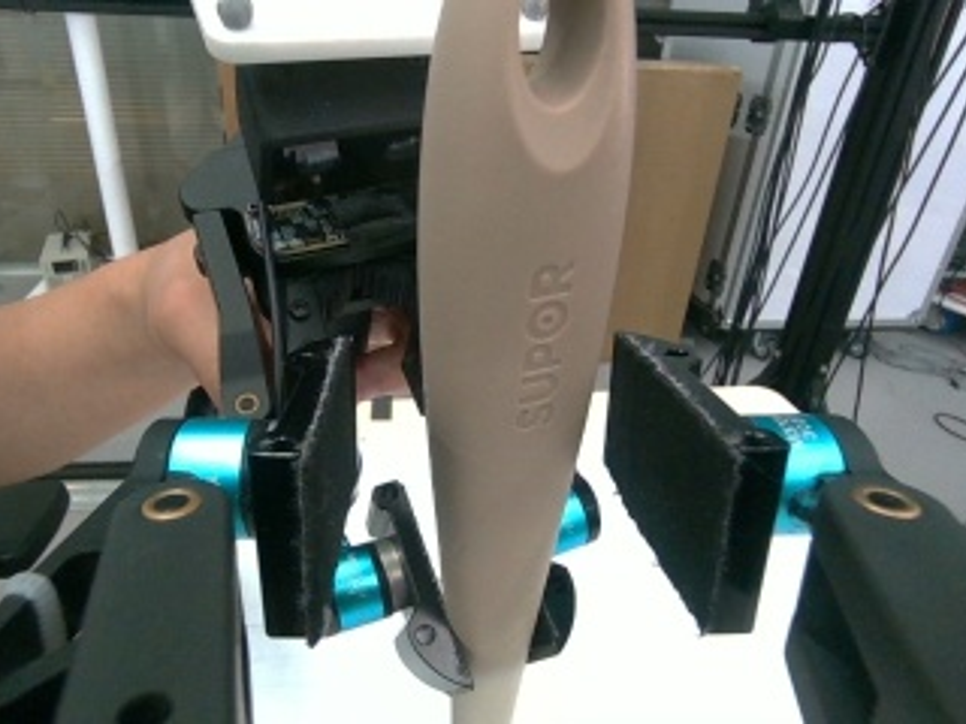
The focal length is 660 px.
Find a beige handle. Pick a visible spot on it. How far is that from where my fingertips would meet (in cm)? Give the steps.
Where the fingertips would meet: at (468, 399), depth ≈ 11.2 cm
Beige handle: at (529, 134), depth ≈ 6.7 cm
Forward = object depth - fingertip depth = 6.7 - 11.2 = -4.5 cm
Right of the fingertips ≈ 0.3 cm
Down from the fingertips ≈ -3.0 cm
Distance = √(forward² + right² + down²) = √((-4.5)² + 0.3² + (-3.0)²) = 5.4 cm
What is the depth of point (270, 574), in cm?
7.3
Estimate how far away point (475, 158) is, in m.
0.07
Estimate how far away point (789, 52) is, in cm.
175.7
